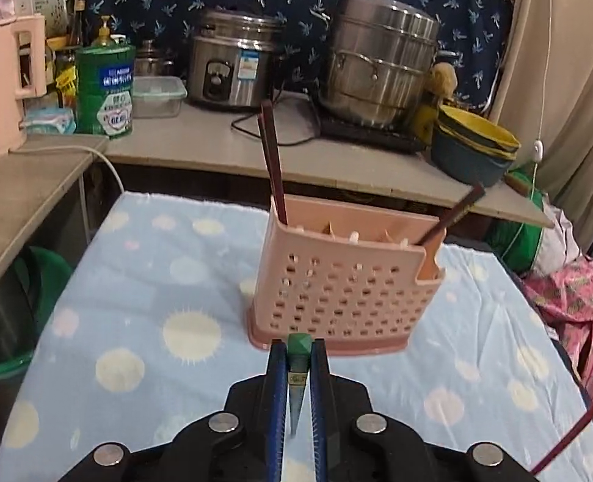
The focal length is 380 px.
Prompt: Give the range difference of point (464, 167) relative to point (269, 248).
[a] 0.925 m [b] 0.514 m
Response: [b]

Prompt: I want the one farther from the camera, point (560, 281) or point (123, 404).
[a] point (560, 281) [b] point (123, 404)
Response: [a]

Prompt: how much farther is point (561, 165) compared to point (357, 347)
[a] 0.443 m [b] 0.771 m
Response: [b]

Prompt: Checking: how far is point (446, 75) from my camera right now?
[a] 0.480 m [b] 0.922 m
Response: [b]

